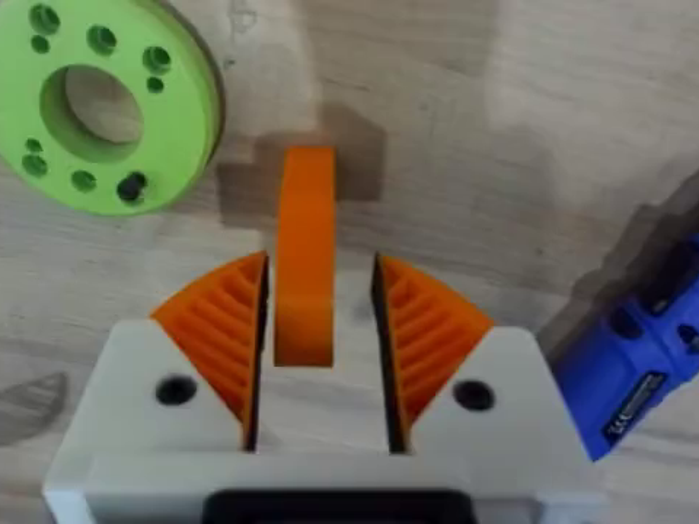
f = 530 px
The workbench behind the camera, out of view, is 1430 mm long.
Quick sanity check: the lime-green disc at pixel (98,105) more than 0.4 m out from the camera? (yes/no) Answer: No
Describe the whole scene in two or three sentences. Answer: A gripper with white parts and ribbed orange fingers reaches over a pale wooden surface, with an upright orange block between its fingers. A lime-green disc with a large central hole and several smaller holes lies at the top left, and a blue object with a black label is partly visible at the right edge.
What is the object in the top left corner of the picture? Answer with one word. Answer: Disc
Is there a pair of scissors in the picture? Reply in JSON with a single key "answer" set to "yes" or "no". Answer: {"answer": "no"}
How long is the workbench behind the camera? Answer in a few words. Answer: 1430 mm
